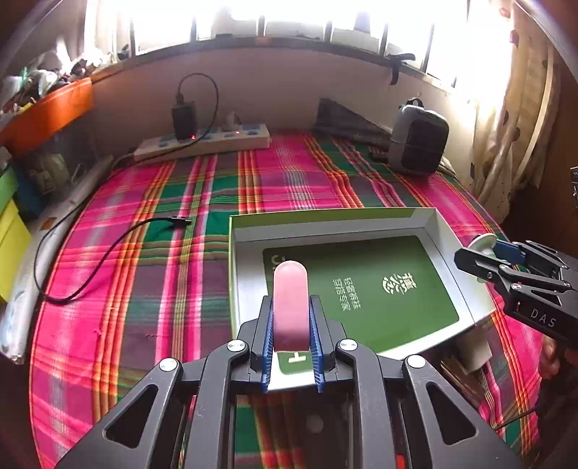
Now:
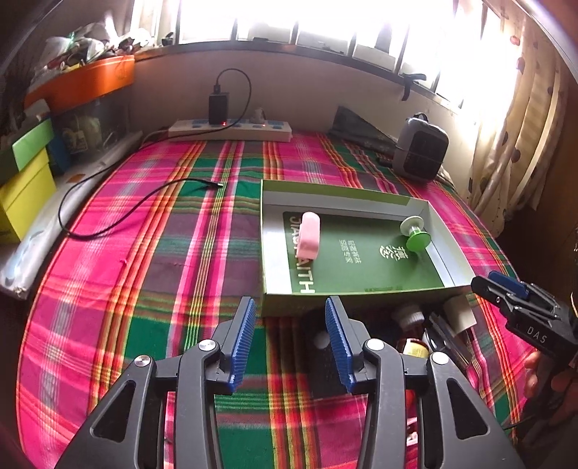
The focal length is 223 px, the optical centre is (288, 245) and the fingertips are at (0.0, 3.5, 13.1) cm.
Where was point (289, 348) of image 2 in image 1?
[281, 426]
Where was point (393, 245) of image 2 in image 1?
[398, 272]
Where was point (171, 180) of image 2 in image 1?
[137, 220]
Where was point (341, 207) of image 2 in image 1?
[332, 232]
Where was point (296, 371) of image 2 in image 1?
[291, 447]
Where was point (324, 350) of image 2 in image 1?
[319, 433]
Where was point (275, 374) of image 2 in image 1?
[268, 451]
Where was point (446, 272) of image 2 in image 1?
[461, 298]
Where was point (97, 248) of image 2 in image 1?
[72, 315]
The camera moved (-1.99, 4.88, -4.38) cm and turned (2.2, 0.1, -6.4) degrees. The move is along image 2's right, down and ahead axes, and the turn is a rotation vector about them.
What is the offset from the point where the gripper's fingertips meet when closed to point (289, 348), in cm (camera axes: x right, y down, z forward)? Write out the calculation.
In image 1: (281, 426)
Lens distortion: too large to triangulate
Depth ≈ 15.4 cm
Right of the camera ≈ 0.1 cm
Down from the camera ≈ 7.8 cm
Offset = (right, down, depth) - fingertips = (0.1, 7.8, 15.4) - (0.0, 3.5, 13.1) = (0.1, 4.3, 2.3) cm
Is that point where the fingertips would close? no
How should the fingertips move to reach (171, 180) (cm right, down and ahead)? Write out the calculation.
In image 1: (137, 220)
Lens distortion: too large to triangulate
Depth ≈ 27.6 cm
Right of the camera ≈ -16.6 cm
Down from the camera ≈ -9.3 cm
Offset = (right, down, depth) - fingertips = (-16.6, -9.3, 27.6) - (0.0, 3.5, 13.1) = (-16.6, -12.8, 14.5) cm
Is that point where the fingertips would close? no
